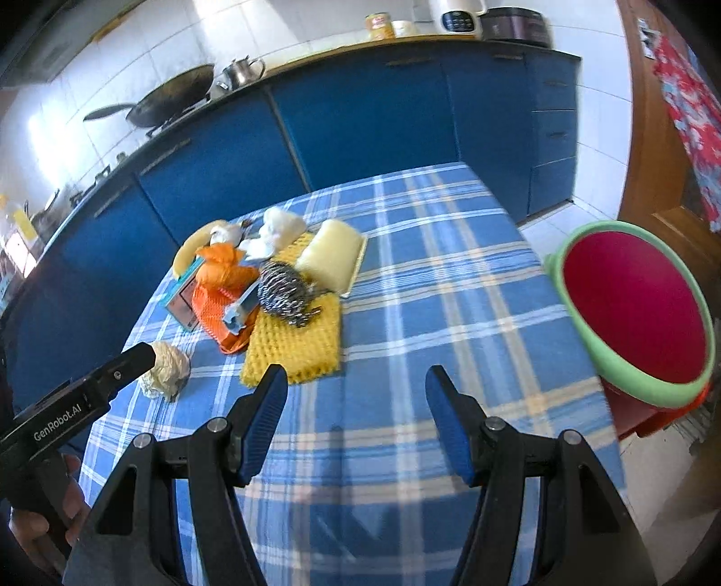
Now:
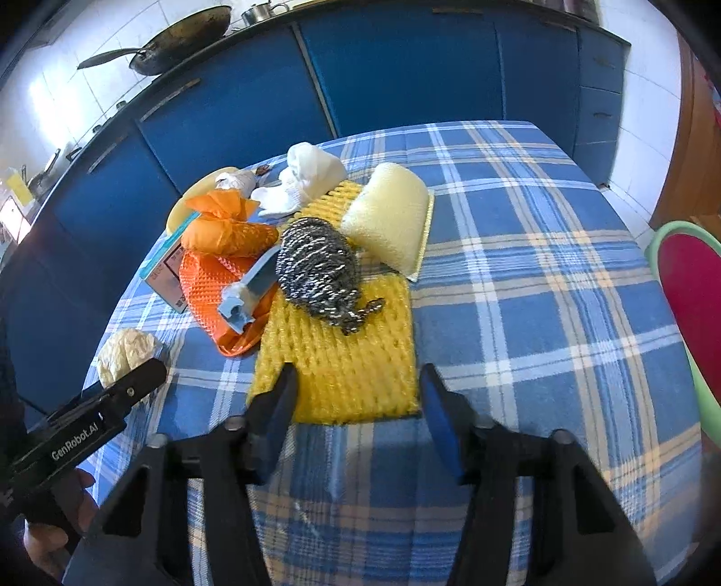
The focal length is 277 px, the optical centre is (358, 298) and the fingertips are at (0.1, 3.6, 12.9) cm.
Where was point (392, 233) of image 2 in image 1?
[329, 268]
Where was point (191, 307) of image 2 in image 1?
[202, 323]
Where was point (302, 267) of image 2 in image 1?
[272, 290]
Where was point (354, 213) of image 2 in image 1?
[304, 257]
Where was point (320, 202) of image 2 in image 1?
[288, 249]
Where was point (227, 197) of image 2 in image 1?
[224, 248]
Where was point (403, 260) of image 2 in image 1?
[338, 284]
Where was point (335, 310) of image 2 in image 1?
[290, 313]
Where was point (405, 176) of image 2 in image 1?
[341, 229]
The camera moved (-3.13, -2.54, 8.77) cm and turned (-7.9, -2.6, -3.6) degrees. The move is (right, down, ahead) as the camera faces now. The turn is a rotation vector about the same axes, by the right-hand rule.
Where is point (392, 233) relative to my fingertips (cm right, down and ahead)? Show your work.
Match in image 1: (329, 268)
Lens distortion: small
With the camera's turn undone = (329, 268) rotated by (7.9, 2.6, 3.6) degrees = (344, 227)
Disparity in x = 344 − 392 = -48 px
Pixels from centre = 344 − 358 = -14 px
Depth = (focal length × move right − pixels from centre × move ahead) / disparity = (277 × (-3.13) − (-14) × 8.77) / (-48) = (-867.01 − (-122.78)) / (-48) = -744.23 / (-48) = 15.5 cm
Right of the camera = (x − centre x) × depth / focal length = (392 − 358) × 15.5 / 277 = 1.9 cm
Down from the camera = (y − centre y) × depth / focal length = (233 − 298) × 15.5 / 277 = -3.6 cm
Offset = (right, down, depth) − fingertips = (1.9, -3.6, 15.5) − (0.1, 3.6, 12.9) = (1.8, -7.2, 2.6) cm
Between the fingers? no
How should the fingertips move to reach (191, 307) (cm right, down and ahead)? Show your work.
Match in image 1: (202, 323)
Lens distortion: noticeable, but triangulation still works here
With the camera's turn undone = (202, 323) rotated by (7.9, 2.6, 3.6) degrees = (218, 275)
Disparity in y = 275 − 307 = -32 px
Pixels from centre = 275 − 298 = -23 px
Depth = (focal length × move down − pixels from centre × move ahead) / disparity = (277 × (-2.54) − (-23) × 8.77) / (-32) = (-703.58 − (-201.71)) / (-32) = -501.87 / (-32) = 15.7 cm
Right of the camera ≈ -10.9 cm
Down from the camera ≈ 0.6 cm
Offset = (right, down, depth) − fingertips = (-10.9, 0.6, 15.7) − (0.1, 3.6, 12.9) = (-11.0, -3.0, 2.8) cm
Between the fingers? no
